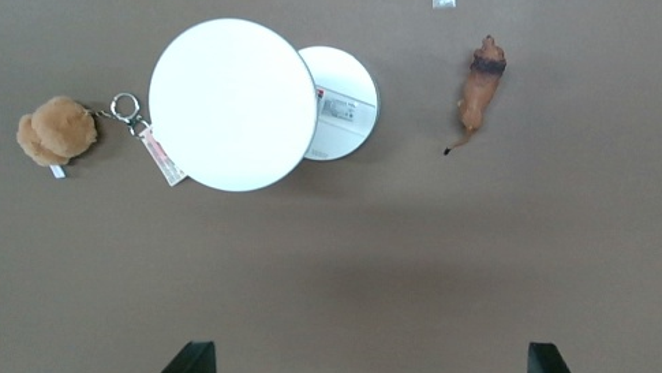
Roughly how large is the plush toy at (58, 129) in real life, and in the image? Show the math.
Actual size ≈ 7.6 cm
Edges: (26, 152), (88, 110)
Size in the image = √((88 − 26)² + (152 − 110)²) = 75 px
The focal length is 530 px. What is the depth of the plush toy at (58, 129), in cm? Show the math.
Depth = focal length × actual size / size in the image = 530 × 7.6 / 75 = 53.7 cm
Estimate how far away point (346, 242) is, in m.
0.599
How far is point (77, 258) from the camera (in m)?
0.609
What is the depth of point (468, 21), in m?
0.565
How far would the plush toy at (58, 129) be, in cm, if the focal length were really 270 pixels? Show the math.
Depth = focal length × actual size / size in the image = 270 × 7.6 / 75 = 27.4 cm
